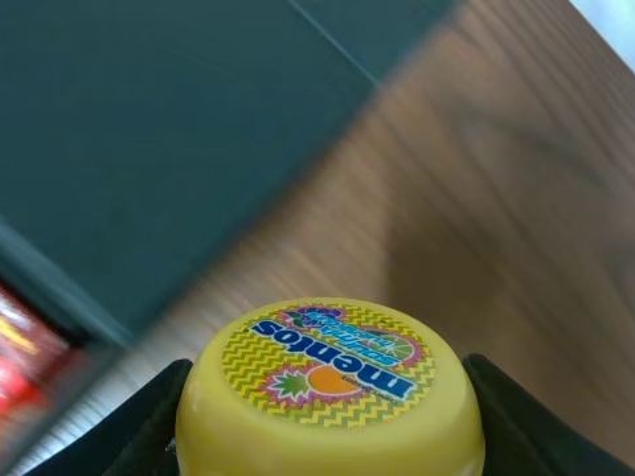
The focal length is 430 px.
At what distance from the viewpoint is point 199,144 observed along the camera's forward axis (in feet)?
0.588

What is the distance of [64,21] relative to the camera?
0.172 meters

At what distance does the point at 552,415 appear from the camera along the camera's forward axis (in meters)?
0.065

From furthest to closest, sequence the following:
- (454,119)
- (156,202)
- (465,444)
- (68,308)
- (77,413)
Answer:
(454,119)
(77,413)
(156,202)
(68,308)
(465,444)

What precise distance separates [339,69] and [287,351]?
19.0cm

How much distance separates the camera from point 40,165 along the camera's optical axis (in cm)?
15.1

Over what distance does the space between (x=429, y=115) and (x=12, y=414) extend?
233mm

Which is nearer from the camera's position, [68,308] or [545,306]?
[68,308]

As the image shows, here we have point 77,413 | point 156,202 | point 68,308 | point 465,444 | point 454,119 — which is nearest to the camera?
point 465,444

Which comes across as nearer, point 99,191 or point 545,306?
point 99,191

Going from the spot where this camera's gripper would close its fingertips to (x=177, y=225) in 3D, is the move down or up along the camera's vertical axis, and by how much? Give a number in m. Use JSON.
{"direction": "up", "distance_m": 0.039}

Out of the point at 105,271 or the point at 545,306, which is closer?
the point at 105,271

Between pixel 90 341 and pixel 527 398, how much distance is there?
0.140 meters

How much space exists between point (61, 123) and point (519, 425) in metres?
0.172

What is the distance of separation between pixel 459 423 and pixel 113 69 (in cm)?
18.0

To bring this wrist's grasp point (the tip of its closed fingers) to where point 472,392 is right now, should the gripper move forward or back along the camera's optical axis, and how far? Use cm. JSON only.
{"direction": "back", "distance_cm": 1.7}

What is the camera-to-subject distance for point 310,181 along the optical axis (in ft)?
0.766

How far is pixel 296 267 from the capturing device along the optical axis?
23.2cm

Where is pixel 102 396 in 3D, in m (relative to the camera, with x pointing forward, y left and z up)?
(0.219, 0.110, -0.081)

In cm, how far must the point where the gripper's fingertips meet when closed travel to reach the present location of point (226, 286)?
14.1

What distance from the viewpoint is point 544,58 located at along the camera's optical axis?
25.2 centimetres

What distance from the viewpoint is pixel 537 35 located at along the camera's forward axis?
0.252 m

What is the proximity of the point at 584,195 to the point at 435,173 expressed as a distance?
0.308 feet

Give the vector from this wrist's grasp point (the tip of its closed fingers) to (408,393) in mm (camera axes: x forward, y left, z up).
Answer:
(-26, -14, 9)

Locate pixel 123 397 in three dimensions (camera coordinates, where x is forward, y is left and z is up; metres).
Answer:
(0.220, 0.099, -0.082)

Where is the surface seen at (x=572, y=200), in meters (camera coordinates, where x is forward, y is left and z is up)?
(0.253, -0.152, 0.022)

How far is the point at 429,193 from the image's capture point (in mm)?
242
